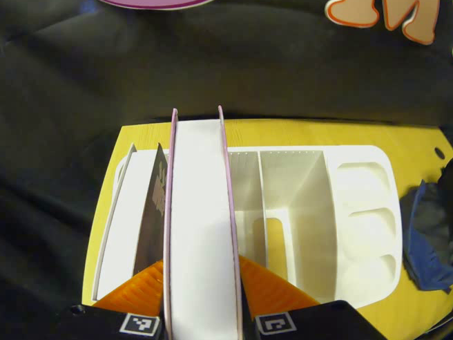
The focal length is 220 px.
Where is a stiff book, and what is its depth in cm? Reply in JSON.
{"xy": [202, 224], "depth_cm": 12.4}
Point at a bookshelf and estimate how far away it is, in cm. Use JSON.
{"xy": [357, 218], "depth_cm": 22.3}
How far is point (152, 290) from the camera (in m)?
0.096
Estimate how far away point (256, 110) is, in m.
0.464
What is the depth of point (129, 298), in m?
0.086
